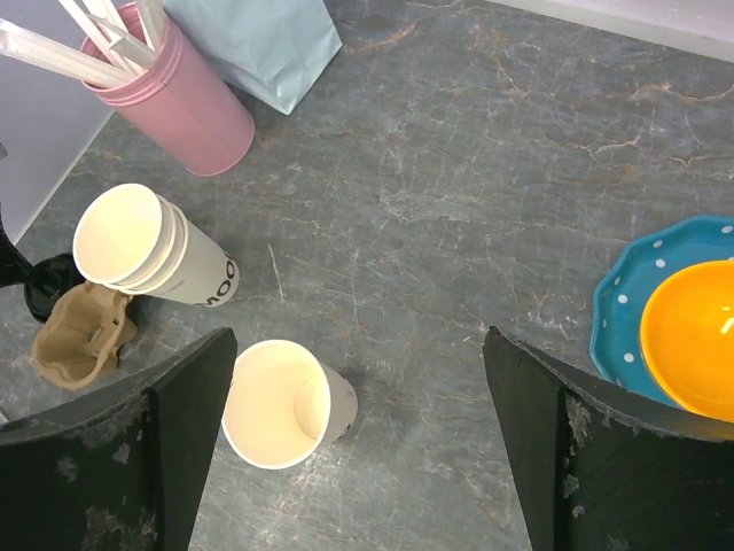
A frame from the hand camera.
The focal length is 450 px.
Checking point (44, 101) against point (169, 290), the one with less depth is point (169, 290).
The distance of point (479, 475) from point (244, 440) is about 0.193m.
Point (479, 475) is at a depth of 0.369m.
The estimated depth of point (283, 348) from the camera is 0.340m.
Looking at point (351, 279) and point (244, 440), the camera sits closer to point (244, 440).
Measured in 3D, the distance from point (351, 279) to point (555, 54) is 0.317m.
